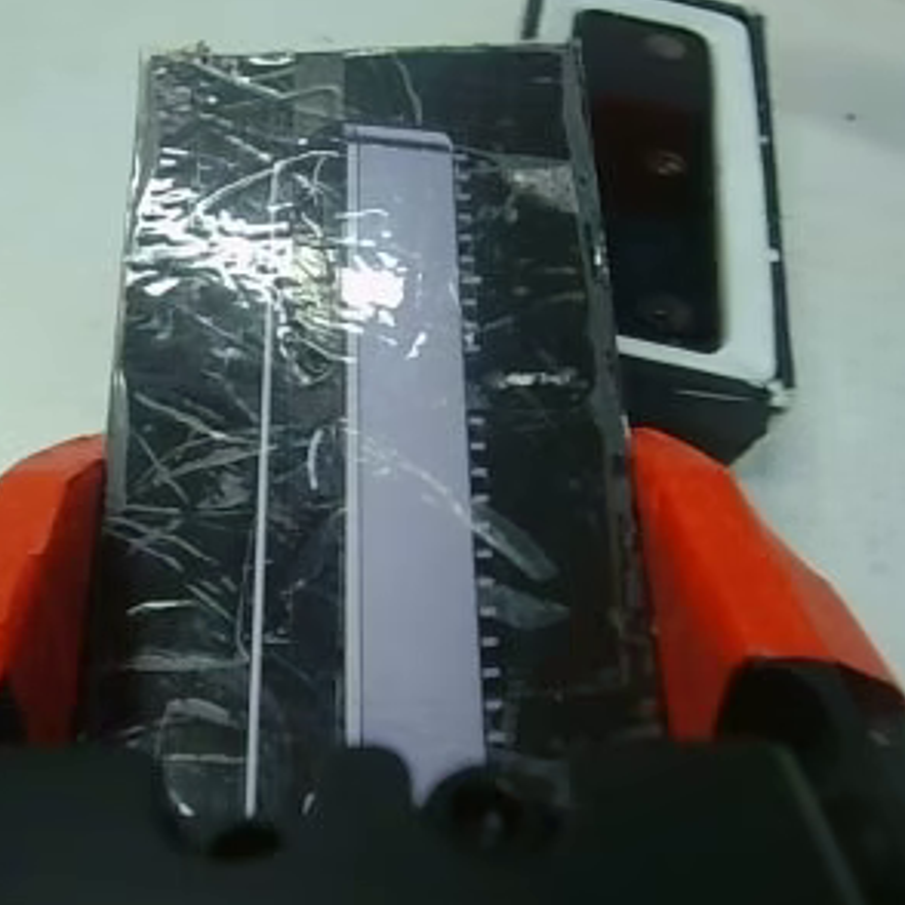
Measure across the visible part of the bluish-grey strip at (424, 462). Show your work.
Physical span ≈ 1.4 cm
Edge pixels: (345, 463), (468, 462)
Span in the image = √((468 - 345)² + (463 - 462)²) = 123 px
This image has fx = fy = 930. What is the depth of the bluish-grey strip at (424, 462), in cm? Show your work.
Depth = focal length · physical span / span in the image = 930 · 1.4 / 123 = 10.6 cm
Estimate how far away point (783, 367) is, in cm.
13.6
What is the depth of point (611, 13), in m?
0.179
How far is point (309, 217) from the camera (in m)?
0.124
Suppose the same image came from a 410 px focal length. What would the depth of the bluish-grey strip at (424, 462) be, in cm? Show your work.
Depth = focal length · physical span / span in the image = 410 · 1.4 / 123 = 4.7 cm
